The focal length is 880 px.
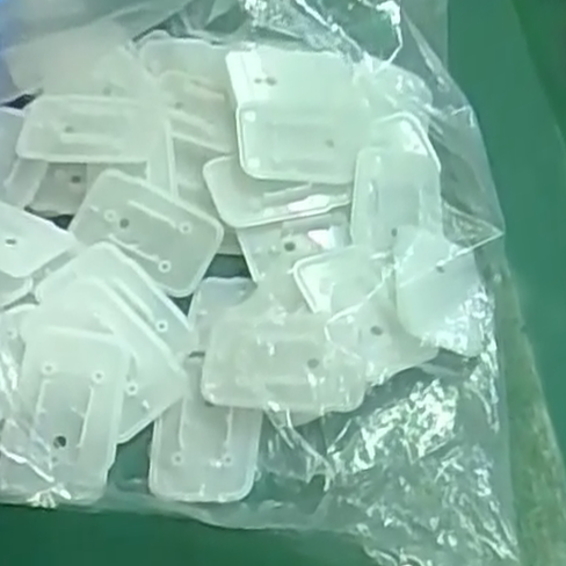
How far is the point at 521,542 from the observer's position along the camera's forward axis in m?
0.32

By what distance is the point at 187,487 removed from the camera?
1.123 feet

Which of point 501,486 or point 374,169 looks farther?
point 374,169

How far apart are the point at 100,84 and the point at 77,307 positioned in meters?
0.13

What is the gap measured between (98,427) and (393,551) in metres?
0.13

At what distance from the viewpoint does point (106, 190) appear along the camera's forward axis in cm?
41.9

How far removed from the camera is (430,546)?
0.31 metres

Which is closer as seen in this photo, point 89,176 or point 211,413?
point 211,413

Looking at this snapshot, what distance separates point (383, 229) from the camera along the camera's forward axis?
1.343 ft

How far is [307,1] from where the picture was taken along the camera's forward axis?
16.12 inches

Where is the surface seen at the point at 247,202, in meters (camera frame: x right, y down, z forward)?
(-0.016, -0.038, 0.418)

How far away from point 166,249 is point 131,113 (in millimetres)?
76

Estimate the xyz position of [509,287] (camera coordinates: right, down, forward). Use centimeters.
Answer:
(10.5, 0.2, 40.3)

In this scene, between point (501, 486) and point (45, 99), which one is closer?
point (501, 486)

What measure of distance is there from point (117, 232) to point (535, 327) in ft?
0.64

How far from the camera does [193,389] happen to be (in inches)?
14.85

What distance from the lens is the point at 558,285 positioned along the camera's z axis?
40.1cm

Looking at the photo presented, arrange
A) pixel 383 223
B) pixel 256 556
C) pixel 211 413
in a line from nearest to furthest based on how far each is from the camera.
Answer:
pixel 256 556
pixel 211 413
pixel 383 223

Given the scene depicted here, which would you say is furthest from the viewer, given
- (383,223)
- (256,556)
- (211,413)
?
(383,223)

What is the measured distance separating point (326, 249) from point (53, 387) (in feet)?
0.46

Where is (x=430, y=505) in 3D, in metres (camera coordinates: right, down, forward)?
(0.053, 0.080, 0.311)

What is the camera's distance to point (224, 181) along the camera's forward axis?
423 mm

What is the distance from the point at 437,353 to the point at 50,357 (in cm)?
16.0
